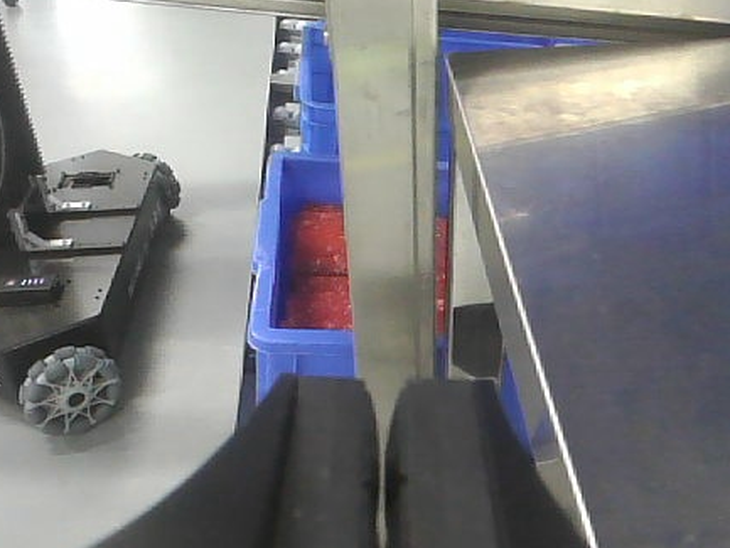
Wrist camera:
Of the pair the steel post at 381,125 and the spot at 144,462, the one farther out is the spot at 144,462.
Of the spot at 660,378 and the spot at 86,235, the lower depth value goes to the spot at 660,378.
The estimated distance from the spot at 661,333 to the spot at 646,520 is 0.080 meters.
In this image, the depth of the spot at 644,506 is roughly 0.237 meters.
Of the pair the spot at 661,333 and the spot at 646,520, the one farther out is the spot at 661,333.
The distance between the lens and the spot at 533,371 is 0.297 meters.
